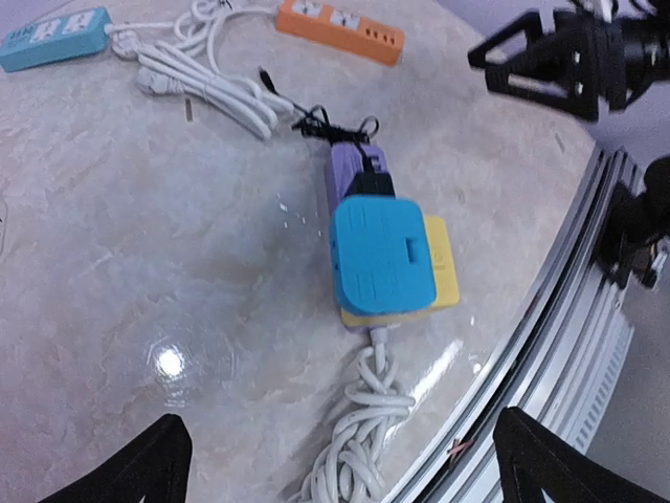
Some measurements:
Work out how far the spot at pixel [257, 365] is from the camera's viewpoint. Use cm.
Estimated at 26.0 cm.

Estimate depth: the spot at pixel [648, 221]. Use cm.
I'd say 35.7 cm.

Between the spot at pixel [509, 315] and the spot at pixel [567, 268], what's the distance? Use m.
~0.120 m

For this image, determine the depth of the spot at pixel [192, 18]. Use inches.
Its depth is about 13.6 in.

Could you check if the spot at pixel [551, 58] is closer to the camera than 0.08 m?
Nope

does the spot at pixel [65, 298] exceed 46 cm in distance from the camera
Nope

